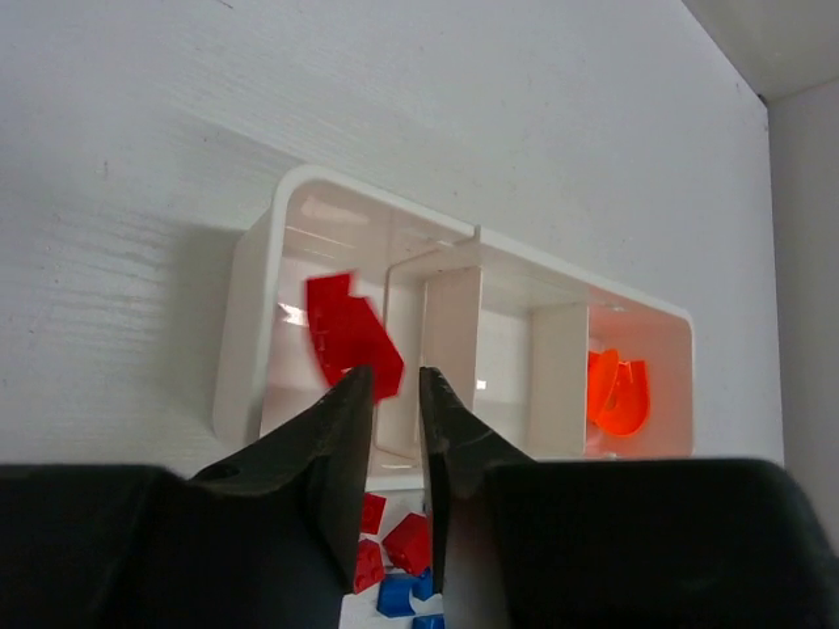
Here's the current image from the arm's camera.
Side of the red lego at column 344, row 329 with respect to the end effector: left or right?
left
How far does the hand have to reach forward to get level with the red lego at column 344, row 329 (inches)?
0.9in
